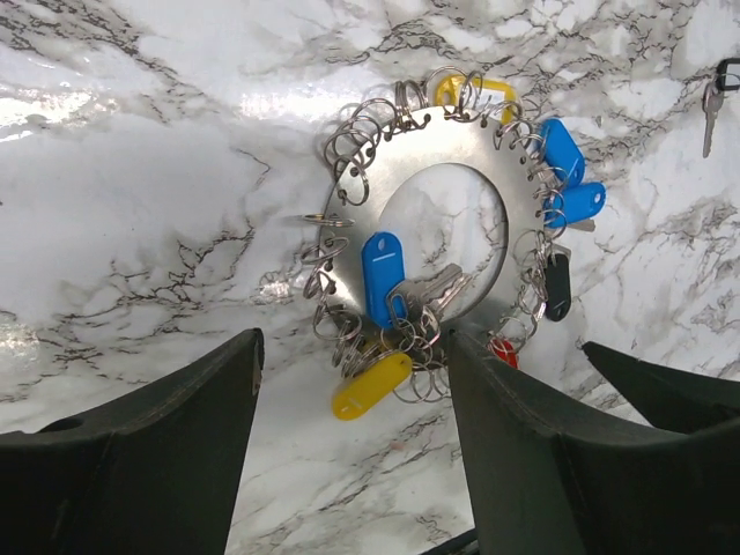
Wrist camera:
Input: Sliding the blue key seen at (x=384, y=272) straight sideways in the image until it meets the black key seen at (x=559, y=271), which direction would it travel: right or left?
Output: right
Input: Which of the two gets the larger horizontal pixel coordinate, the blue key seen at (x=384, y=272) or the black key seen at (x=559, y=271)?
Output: the black key
